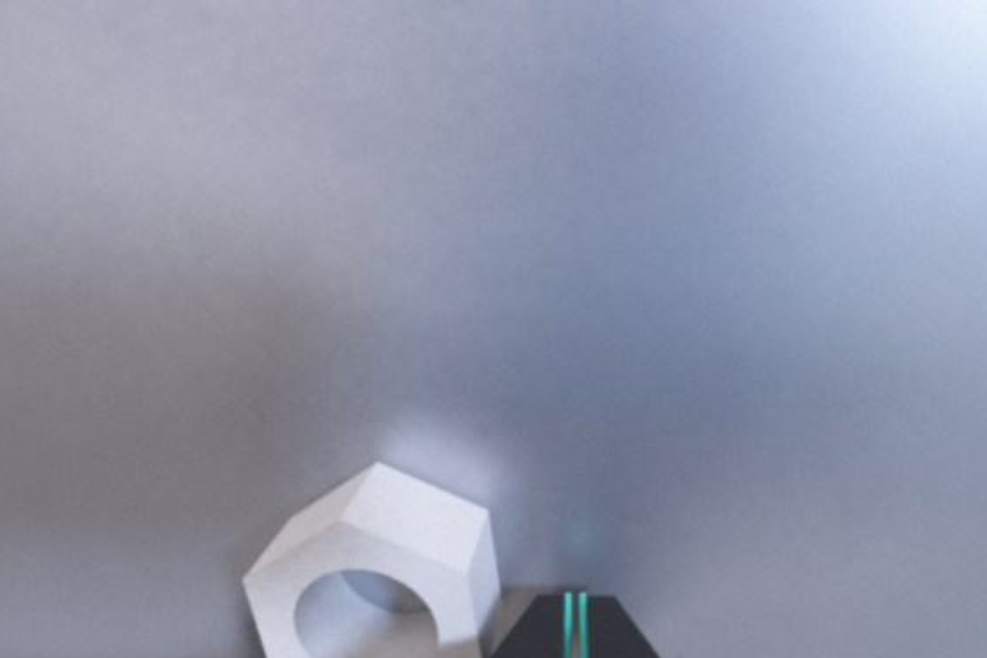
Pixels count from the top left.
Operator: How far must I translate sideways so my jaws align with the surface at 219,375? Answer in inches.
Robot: Left: 1.7 inches.
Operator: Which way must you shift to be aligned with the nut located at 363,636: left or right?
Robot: Left.
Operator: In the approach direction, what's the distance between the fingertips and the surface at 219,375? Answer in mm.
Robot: About 6 millimeters.
